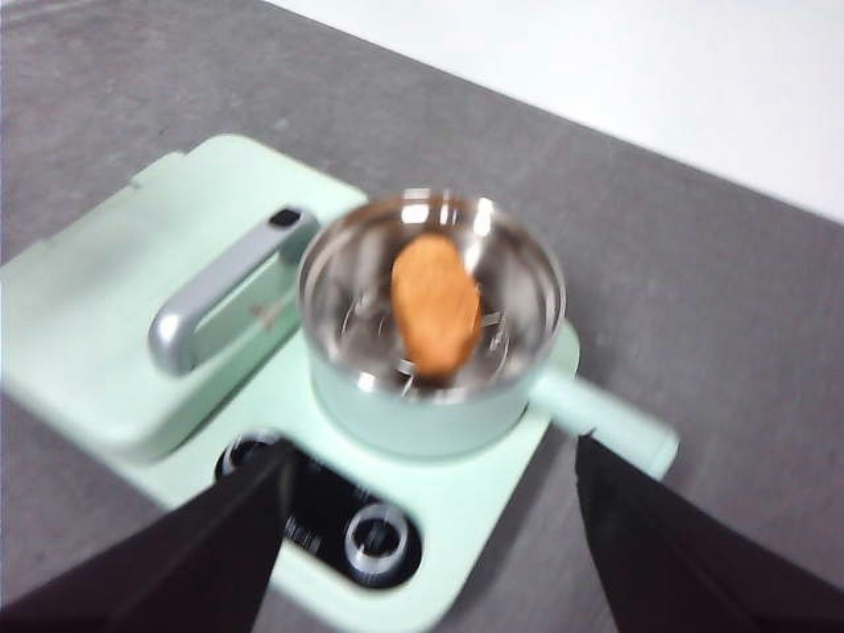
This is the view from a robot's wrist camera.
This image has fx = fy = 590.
- The potato less wide than 3 cm? Return a boolean.
- false
- how long is the potato
No need to be exact.
- 9 cm
- How far is the potato from where the picture was taken? No need to be exact.
- 34 cm
